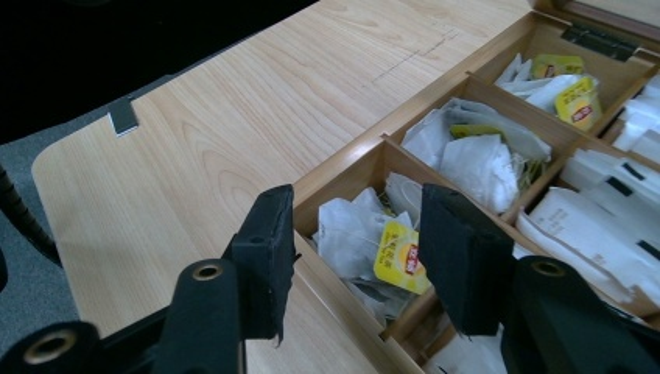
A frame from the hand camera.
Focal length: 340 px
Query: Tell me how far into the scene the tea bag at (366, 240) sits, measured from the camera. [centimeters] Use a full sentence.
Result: The z-distance from the camera to the tea bag at (366, 240) is 15.6 centimeters.
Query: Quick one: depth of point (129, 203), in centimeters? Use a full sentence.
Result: Point (129, 203) has a depth from the camera of 26.5 centimeters.
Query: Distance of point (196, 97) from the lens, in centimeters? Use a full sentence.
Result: The distance between the lens and point (196, 97) is 32.8 centimeters.
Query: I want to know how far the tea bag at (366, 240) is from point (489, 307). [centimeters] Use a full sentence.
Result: Going straight from the tea bag at (366, 240) to point (489, 307) covers 8.6 centimeters.
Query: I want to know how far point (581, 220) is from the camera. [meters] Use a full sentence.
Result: Seen from the camera, point (581, 220) lies at a depth of 0.150 meters.
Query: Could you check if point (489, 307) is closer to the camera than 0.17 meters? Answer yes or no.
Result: Yes
